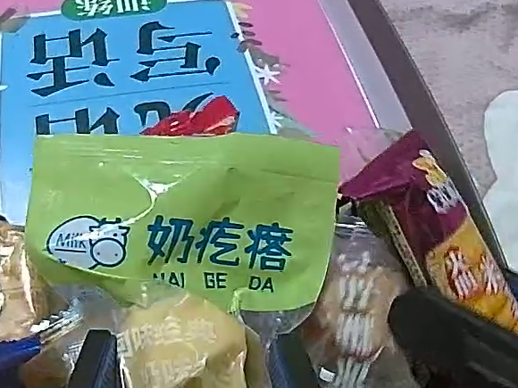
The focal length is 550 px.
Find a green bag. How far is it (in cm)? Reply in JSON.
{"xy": [185, 240], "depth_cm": 12.7}
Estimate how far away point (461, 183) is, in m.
0.193
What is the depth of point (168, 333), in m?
0.113
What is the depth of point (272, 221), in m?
0.132
